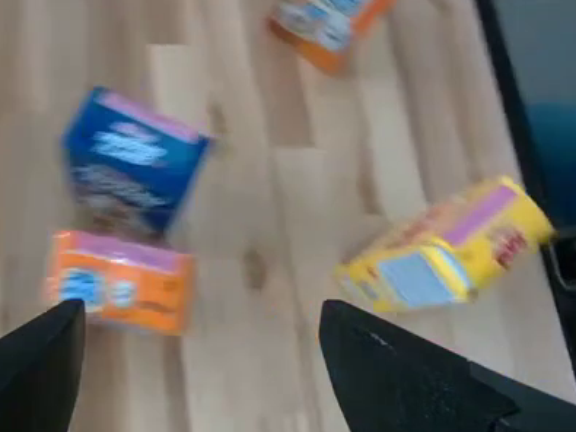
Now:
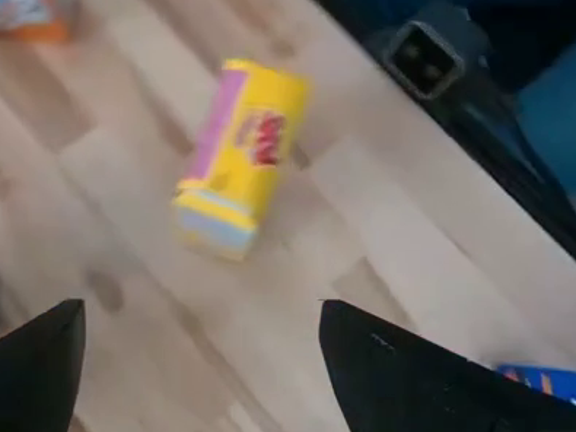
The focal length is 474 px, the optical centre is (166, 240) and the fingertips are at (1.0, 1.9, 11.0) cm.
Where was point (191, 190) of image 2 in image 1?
[440, 248]
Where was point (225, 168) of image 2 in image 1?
[472, 248]
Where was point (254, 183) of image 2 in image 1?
[487, 271]
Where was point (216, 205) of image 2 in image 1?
[451, 269]
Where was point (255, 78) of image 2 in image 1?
[521, 202]
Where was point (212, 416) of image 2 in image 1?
[281, 412]
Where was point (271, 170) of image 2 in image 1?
[501, 271]
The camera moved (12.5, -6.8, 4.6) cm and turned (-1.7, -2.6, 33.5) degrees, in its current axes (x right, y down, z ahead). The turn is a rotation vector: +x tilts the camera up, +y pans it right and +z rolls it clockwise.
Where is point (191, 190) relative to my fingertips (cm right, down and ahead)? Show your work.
In image 1: (440, 248)
Lens distortion: small
Without the rotation = (440, 248) rotated by (1.7, 2.6, -33.5) degrees = (423, 71)
Parallax in x = 423 − 191 = 232 px
Pixels from centre = 423 − 166 = 257 px
Depth = (focal length × move right − pixels from centre × move ahead) ÷ parallax = (474 × 12.5 − 257 × 4.6) ÷ 232 = (5925 − 1182.2) ÷ 232 = 4742.8 ÷ 232 = 20.4 cm
Right of the camera = (x − centre x) × depth ÷ focal length = (191 − 166) × 20.4 ÷ 474 = 1.1 cm
Down from the camera = (y − centre y) × depth ÷ focal length = (190 − 240) × 20.4 ÷ 474 = -2.2 cm
From the fingertips = (right, down, depth) − fingertips = (1.1, -2.2, 20.4) − (1.0, 1.9, 11.0) = (0.1, -4.1, 9.4) cm
Between the fingers? no
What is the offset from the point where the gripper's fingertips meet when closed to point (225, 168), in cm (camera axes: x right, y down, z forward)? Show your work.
In image 1: (472, 248)
Lens distortion: small
Without the rotation = (472, 248) rotated by (1.7, 2.6, -33.5) degrees = (451, 52)
Parallax in x = 451 − 225 = 226 px
Pixels from centre = 451 − 166 = 285 px
Depth = (focal length × move right − pixels from centre × move ahead) ÷ parallax = (474 × 12.5 − 285 × 4.6) ÷ 226 = (5925 − 1311) ÷ 226 = 4614 ÷ 226 = 20.4 cm
Right of the camera = (x − centre x) × depth ÷ focal length = (225 − 166) × 20.4 ÷ 474 = 2.5 cm
Down from the camera = (y − centre y) × depth ÷ focal length = (168 − 240) × 20.4 ÷ 474 = -3.1 cm
From the fingertips = (right, down, depth) − fingertips = (2.5, -3.1, 20.4) − (1.0, 1.9, 11.0) = (1.5, -5.0, 9.4) cm
Between the fingers? no
